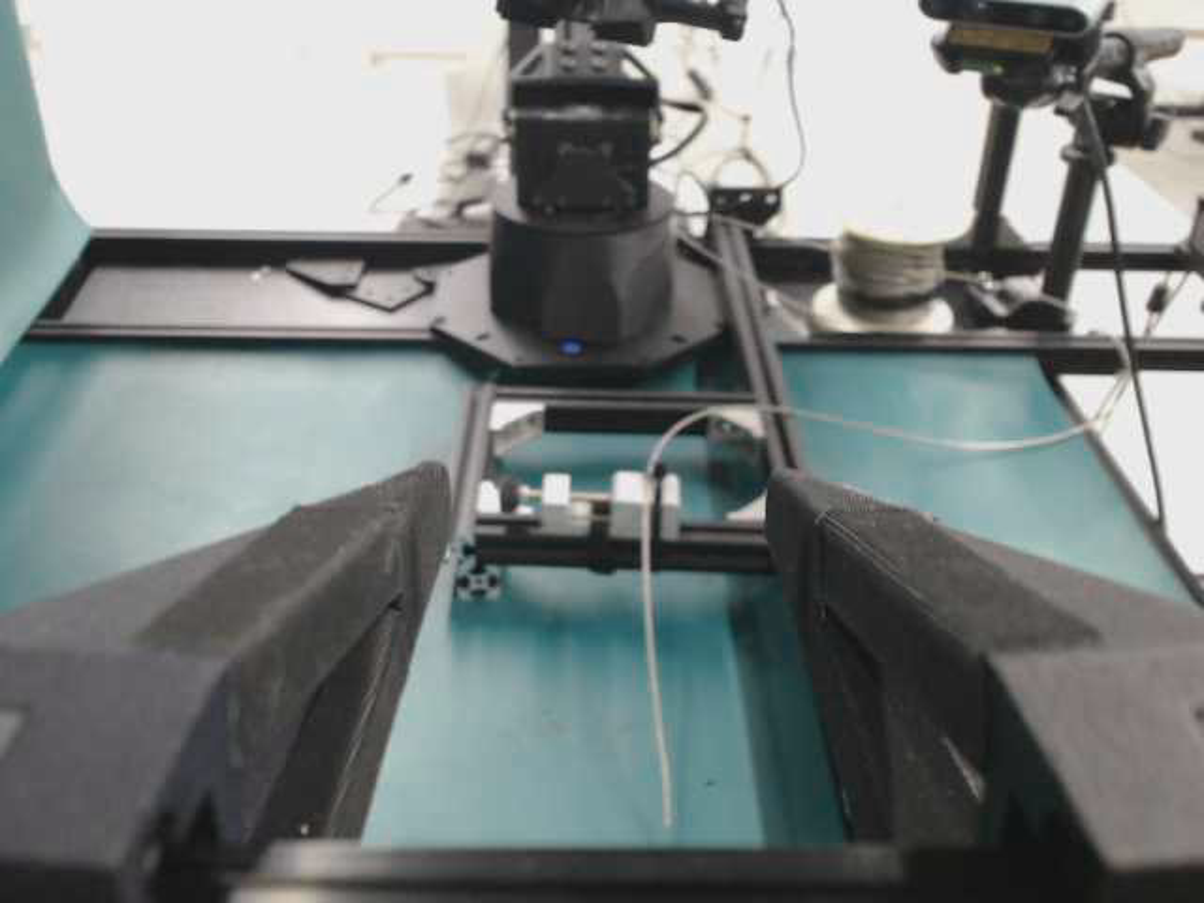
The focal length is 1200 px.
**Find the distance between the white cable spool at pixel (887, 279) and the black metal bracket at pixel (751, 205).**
16.4 centimetres.

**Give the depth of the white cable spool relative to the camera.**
85.2 centimetres.

